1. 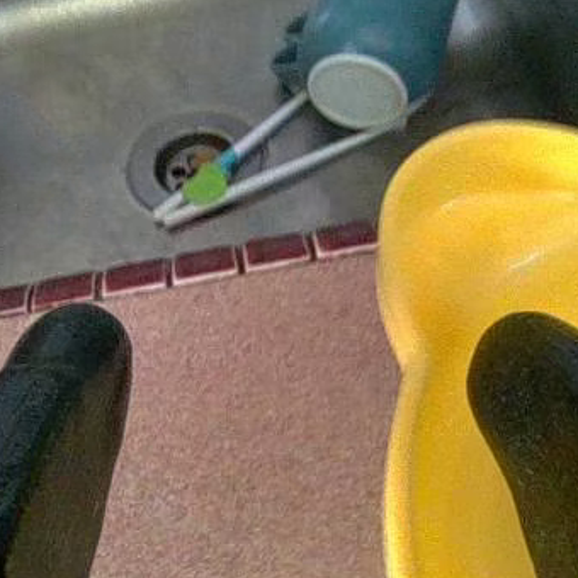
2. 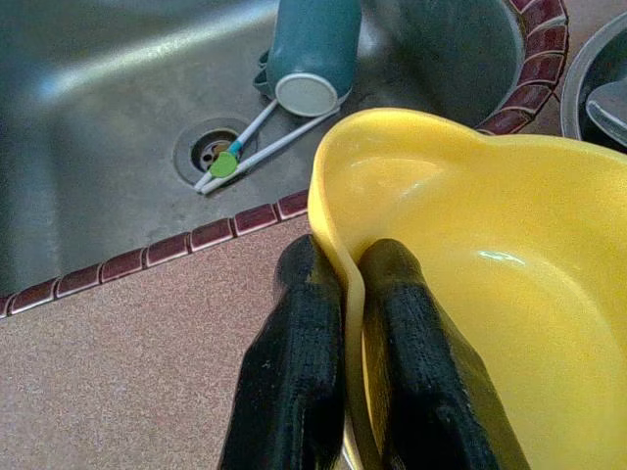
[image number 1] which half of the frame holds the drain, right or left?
Left.
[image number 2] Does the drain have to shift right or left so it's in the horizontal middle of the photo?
Right.
